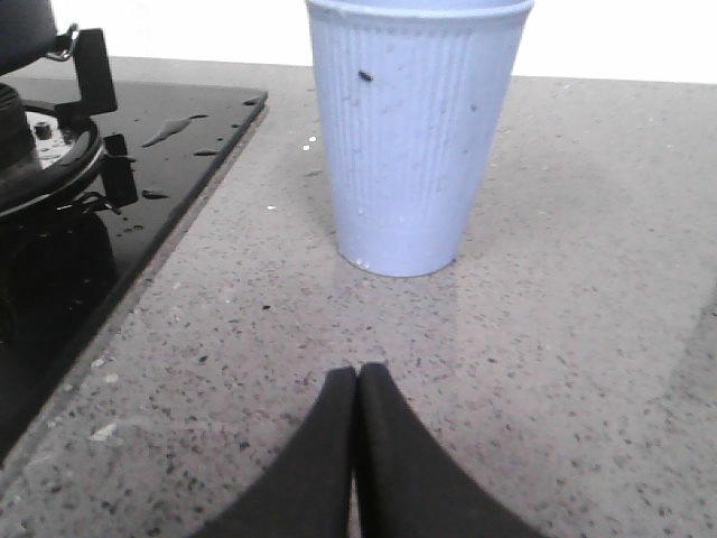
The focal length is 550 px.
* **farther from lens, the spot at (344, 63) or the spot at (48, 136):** The spot at (48, 136).
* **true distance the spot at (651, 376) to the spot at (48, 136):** 337mm.
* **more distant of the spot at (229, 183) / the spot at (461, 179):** The spot at (229, 183).
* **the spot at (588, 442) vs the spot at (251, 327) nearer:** The spot at (588, 442).
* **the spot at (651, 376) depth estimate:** 192mm.
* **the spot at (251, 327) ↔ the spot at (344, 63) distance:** 100mm.
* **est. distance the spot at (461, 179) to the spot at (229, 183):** 158mm.
